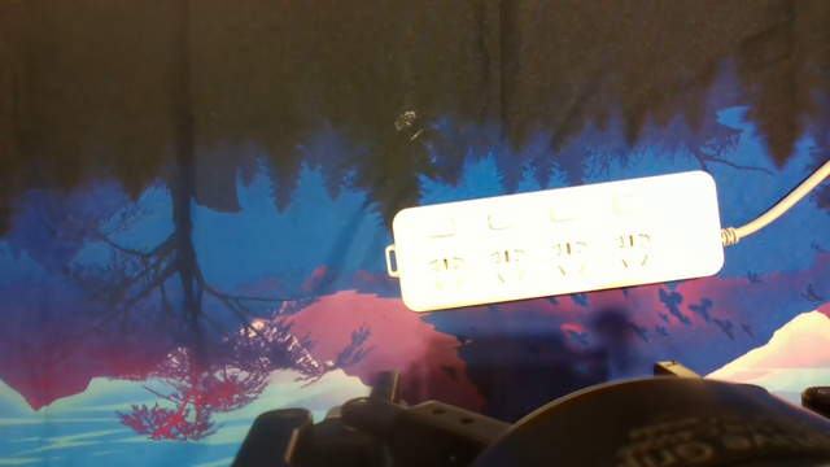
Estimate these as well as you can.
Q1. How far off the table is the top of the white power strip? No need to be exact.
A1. 1 inch

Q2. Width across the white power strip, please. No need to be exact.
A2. 3 inches

